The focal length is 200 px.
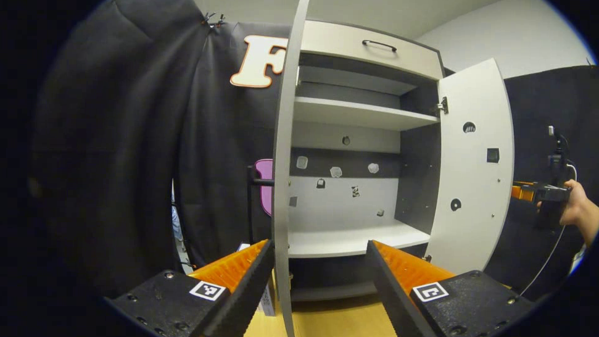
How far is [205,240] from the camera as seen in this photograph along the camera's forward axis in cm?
76.4

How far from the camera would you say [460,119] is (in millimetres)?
393

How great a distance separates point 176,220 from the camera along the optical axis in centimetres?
71.4

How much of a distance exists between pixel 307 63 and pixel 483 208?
2.182ft

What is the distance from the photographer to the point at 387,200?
0.76 m

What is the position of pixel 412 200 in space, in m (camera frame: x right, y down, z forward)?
(0.417, 0.143, 0.644)

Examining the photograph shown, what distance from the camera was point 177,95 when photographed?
1.941ft

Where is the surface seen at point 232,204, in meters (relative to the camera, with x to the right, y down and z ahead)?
(-0.289, 0.176, 0.799)

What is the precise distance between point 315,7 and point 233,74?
1.47 m

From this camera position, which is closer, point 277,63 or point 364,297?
point 364,297

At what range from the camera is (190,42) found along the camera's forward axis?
56.0 cm

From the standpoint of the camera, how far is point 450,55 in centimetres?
114.8

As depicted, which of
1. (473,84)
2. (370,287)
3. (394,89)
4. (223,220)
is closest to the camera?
(473,84)

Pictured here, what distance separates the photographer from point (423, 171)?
585 mm

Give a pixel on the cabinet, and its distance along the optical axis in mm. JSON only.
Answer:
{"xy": [354, 178], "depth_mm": 735}

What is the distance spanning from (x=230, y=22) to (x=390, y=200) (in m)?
1.23

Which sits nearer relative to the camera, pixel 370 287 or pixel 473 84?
pixel 473 84

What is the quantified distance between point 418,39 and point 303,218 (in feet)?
8.06
